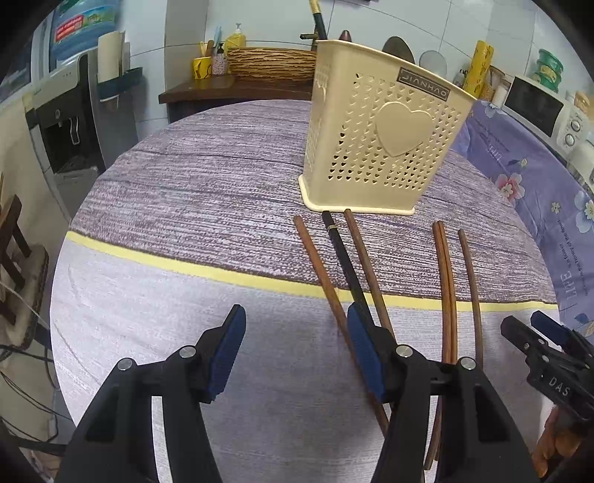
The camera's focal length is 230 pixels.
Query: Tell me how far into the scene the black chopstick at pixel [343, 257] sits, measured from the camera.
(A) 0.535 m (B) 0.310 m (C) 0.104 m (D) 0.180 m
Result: D
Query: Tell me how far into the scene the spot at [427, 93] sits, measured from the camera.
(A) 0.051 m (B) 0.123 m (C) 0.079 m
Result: B
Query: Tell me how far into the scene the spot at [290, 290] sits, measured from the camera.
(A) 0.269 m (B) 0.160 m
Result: B
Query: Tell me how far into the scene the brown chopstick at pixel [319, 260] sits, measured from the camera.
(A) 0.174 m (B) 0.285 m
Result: A
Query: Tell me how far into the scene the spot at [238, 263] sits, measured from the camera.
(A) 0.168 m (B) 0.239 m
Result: A
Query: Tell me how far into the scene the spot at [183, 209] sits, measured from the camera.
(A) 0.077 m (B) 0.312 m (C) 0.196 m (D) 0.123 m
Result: C
